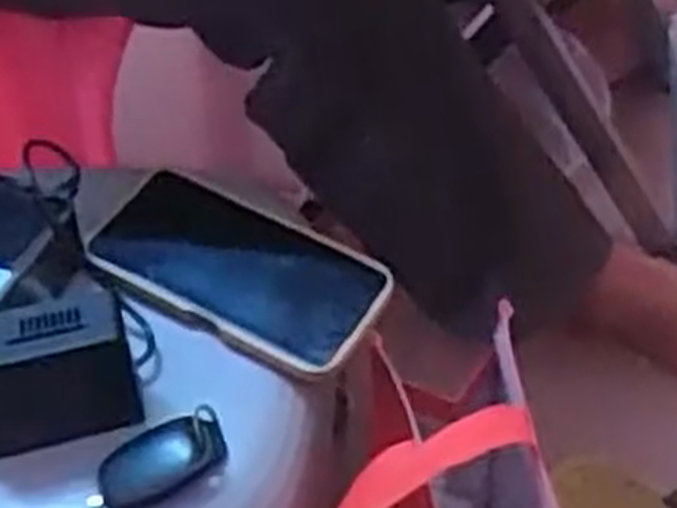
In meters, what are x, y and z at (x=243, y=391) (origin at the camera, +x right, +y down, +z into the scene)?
(-0.049, 0.071, 0.628)

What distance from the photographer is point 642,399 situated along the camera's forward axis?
94.1cm

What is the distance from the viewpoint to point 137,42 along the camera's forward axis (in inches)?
31.13

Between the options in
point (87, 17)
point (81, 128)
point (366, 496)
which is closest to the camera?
point (366, 496)

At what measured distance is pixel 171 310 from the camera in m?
0.65

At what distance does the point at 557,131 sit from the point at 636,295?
0.14 m

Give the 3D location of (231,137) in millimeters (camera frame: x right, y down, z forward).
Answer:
(-75, -82, 839)

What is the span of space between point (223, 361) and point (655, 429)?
45.9 cm

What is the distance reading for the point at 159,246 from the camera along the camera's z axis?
678 millimetres

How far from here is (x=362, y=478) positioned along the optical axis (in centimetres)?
59.3

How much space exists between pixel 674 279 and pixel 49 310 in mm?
502

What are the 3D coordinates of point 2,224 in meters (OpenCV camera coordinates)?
(-0.177, -0.017, 0.642)

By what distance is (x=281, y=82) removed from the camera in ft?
2.62

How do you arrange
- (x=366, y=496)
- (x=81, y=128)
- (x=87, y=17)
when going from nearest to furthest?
(x=366, y=496)
(x=87, y=17)
(x=81, y=128)

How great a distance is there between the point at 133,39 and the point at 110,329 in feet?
0.91

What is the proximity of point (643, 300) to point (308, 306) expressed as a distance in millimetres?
356

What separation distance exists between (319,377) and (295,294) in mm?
53

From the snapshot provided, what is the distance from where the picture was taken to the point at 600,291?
0.89m

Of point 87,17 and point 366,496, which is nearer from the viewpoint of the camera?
point 366,496

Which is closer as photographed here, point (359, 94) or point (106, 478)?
point (106, 478)

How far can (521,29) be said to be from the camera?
812mm

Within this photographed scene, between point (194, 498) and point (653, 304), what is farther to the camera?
point (653, 304)

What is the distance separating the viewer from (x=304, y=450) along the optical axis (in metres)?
0.62
